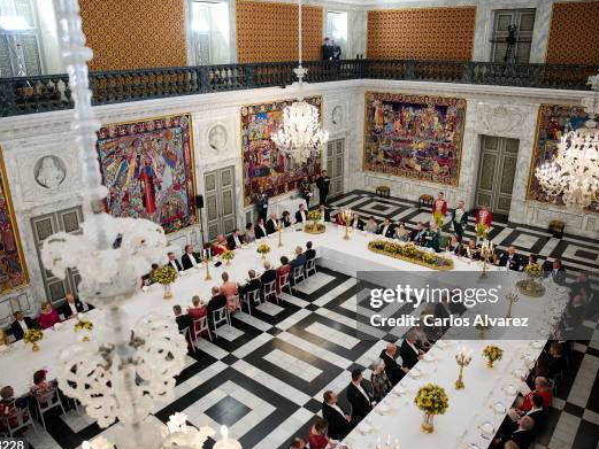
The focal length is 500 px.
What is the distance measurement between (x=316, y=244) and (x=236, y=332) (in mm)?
3435

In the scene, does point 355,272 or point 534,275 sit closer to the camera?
point 534,275

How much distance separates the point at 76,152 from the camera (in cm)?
1075

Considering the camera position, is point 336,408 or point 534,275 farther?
point 534,275

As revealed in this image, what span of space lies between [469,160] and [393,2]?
629 cm

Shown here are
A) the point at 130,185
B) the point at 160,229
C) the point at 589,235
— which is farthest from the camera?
the point at 589,235

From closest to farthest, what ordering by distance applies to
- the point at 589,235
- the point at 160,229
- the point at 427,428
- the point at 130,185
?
1. the point at 160,229
2. the point at 427,428
3. the point at 130,185
4. the point at 589,235

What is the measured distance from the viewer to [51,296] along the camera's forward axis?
1098cm

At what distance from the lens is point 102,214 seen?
2.62m

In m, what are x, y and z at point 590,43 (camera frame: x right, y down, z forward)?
(8.23, -5.14, 14.25)

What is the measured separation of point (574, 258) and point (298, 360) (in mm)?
8739

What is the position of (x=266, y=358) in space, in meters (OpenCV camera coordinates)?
(-0.64, 2.59, 9.56)

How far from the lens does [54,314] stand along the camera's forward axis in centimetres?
921

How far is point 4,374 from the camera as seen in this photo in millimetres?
7647

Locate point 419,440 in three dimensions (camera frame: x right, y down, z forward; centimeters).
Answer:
(151, 273, 630)

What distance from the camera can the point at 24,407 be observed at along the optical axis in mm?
7432

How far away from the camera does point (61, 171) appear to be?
34.7ft

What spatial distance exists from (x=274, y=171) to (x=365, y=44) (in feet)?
22.0

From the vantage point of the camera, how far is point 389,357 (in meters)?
7.95

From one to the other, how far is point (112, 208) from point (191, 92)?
3.52 meters

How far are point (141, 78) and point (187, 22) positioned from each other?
2.26 metres

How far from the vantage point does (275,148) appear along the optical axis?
52.4ft

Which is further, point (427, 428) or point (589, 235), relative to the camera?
point (589, 235)
